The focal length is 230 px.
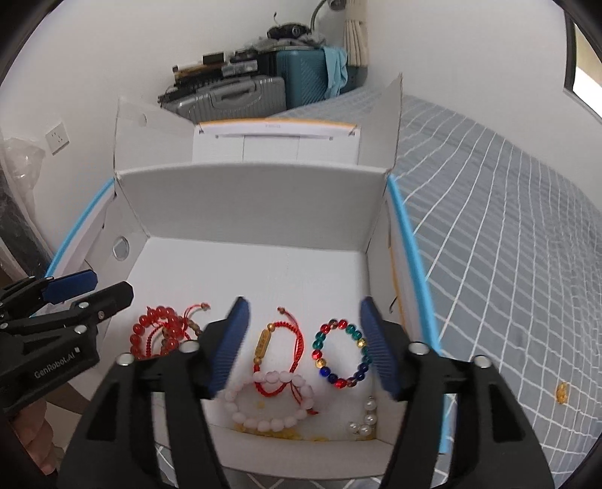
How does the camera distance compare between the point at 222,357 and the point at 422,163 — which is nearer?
the point at 222,357

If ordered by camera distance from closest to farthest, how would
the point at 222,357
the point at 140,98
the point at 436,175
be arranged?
the point at 222,357 → the point at 436,175 → the point at 140,98

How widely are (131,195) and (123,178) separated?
0.029m

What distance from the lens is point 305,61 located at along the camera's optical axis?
708 mm

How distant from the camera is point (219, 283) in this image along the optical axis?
25.6 cm

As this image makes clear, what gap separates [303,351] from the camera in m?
0.208

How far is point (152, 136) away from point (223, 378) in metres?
0.373

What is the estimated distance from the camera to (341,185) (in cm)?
22.1

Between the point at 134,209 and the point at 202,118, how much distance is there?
485 millimetres

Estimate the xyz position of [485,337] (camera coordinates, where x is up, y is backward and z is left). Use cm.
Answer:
(-11.3, -20.4, -21.9)

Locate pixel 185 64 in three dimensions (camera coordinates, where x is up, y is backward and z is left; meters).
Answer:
(0.640, -0.548, 0.433)

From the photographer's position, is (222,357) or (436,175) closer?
(222,357)

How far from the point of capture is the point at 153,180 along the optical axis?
0.224 meters

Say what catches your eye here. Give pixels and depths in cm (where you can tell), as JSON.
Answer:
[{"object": "pearl strand", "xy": [370, 419]}, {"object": "gold charm", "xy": [265, 344], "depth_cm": 20.8}, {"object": "multicoloured bead bracelet", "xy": [341, 352]}, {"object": "white cardboard box", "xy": [256, 203], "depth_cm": 24.6}, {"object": "pink-white bead bracelet", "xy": [269, 404]}]

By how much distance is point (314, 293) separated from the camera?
251mm

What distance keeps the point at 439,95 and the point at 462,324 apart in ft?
3.405

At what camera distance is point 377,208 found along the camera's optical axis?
236 mm

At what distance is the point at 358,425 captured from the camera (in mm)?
155
